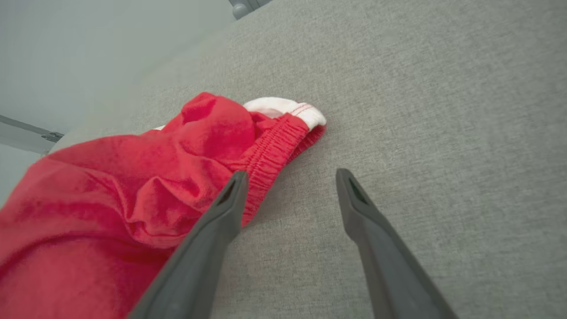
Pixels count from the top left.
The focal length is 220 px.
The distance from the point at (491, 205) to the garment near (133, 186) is 8.1 inches.
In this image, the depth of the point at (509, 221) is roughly 4.1 inches.
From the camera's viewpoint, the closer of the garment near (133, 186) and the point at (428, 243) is the point at (428, 243).
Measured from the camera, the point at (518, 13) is 5.2 inches away.
